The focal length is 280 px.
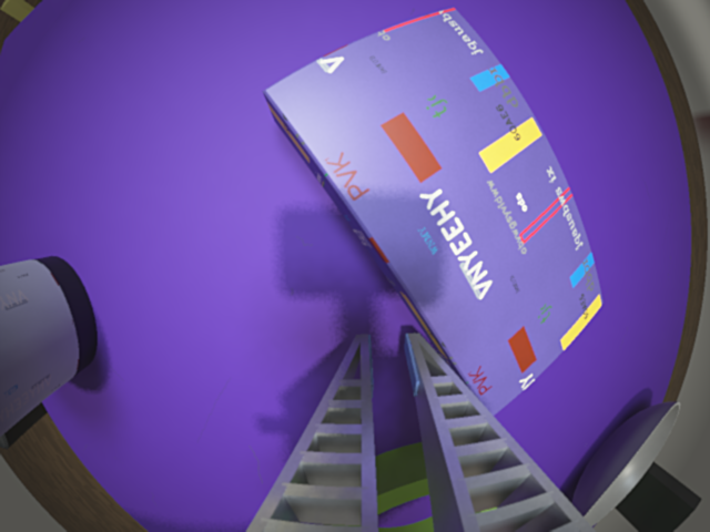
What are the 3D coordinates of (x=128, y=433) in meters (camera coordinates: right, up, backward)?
(-0.123, -0.091, -0.099)

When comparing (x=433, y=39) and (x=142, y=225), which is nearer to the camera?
(x=433, y=39)

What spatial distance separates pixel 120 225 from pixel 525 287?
0.505 ft

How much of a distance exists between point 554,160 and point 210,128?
0.410ft

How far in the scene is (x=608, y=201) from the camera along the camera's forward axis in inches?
4.56

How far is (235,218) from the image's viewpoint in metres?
0.093

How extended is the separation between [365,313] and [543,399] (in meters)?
0.127

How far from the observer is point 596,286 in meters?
0.089

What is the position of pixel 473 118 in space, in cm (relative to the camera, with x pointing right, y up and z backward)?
(3.6, 4.5, -7.2)

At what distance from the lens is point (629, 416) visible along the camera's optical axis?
0.165 m

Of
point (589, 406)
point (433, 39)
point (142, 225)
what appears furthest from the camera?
point (589, 406)

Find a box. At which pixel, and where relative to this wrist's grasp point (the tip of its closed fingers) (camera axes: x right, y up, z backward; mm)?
(448, 195), offset (15, 46, 21)

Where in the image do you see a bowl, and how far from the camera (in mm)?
(609,453), 133 mm

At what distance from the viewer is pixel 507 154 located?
0.246 ft

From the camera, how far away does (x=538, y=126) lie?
0.075 meters

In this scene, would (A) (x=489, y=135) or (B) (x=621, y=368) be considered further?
(B) (x=621, y=368)

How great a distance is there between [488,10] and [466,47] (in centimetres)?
7.1

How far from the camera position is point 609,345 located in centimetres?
13.4

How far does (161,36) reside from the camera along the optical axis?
7.4 cm
